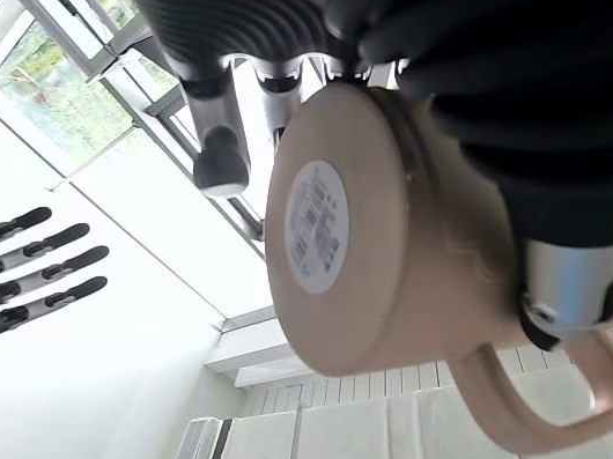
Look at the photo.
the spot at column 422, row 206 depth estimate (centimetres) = 8
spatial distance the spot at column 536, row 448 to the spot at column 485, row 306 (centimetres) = 4
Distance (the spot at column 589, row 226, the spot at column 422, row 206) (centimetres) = 3
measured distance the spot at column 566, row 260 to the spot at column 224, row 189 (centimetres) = 10
